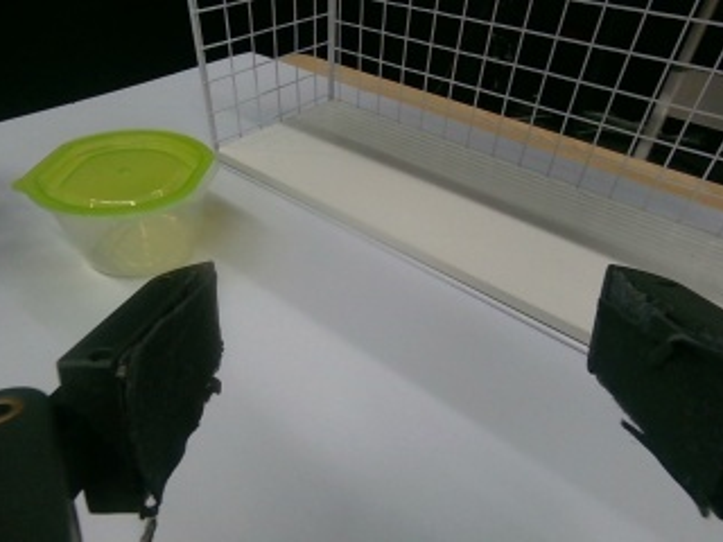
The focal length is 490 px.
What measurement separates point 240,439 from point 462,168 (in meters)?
0.285

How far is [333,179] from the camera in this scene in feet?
1.287

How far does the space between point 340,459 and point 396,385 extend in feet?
0.170

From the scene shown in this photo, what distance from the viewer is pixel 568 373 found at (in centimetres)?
27.2

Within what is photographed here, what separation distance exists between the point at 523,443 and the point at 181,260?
235 millimetres

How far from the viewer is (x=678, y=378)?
72 millimetres

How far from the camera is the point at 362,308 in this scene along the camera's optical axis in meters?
0.305

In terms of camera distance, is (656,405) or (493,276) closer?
(656,405)

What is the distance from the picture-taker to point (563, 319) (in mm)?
286

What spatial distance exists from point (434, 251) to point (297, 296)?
0.096 metres

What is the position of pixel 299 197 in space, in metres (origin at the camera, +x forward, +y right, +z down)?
(0.380, -0.048, -0.057)

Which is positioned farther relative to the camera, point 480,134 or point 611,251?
point 480,134

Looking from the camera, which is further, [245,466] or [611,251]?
[611,251]

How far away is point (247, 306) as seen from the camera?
301 millimetres

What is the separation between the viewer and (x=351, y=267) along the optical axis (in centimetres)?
33.3

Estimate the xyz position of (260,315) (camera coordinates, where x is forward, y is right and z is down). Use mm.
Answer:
(296, -61, 27)

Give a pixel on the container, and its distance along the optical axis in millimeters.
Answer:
[120, 197], 277 millimeters

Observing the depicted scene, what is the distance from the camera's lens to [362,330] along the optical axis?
289mm
